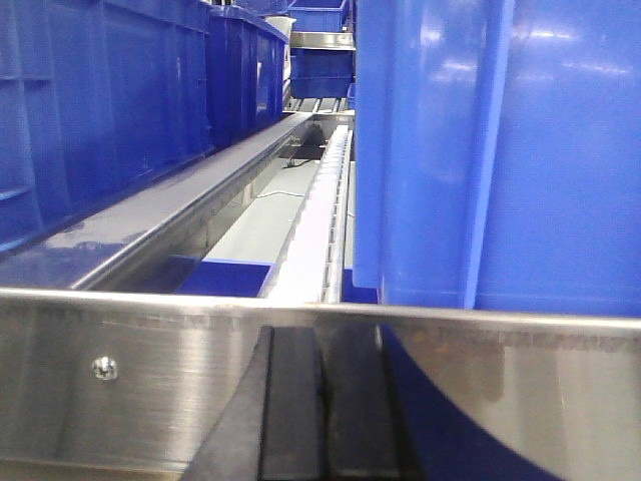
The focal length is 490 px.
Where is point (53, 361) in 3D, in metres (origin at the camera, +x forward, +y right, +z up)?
(0.185, -0.098, -0.051)

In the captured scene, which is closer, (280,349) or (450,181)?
(280,349)

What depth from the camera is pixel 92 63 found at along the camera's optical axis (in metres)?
0.328

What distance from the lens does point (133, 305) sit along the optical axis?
18.1 centimetres

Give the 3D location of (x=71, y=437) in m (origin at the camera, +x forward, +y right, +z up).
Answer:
(0.191, -0.094, -0.081)

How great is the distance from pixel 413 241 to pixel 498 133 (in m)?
0.051

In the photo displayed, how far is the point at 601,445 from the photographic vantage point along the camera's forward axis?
192mm

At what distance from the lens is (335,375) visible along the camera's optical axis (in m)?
0.092

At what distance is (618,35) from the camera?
0.534ft

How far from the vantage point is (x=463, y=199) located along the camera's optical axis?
18.5 centimetres

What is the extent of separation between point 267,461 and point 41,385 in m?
0.151

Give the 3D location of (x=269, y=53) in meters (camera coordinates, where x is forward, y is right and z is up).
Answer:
(0.857, -0.085, 0.295)

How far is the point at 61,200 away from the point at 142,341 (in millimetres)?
160

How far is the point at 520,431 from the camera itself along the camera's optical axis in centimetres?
18.9

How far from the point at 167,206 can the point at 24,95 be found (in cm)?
10.1

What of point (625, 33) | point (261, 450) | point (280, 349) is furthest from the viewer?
point (625, 33)

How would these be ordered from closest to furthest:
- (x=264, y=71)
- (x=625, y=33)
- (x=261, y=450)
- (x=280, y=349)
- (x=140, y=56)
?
(x=261, y=450), (x=280, y=349), (x=625, y=33), (x=140, y=56), (x=264, y=71)

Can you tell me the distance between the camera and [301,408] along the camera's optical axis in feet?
0.268

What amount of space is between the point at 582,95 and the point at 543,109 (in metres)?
0.013

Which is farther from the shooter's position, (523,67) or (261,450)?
(523,67)

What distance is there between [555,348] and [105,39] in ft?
1.078

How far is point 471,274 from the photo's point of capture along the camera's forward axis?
7.50 inches

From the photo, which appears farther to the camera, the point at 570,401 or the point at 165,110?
the point at 165,110
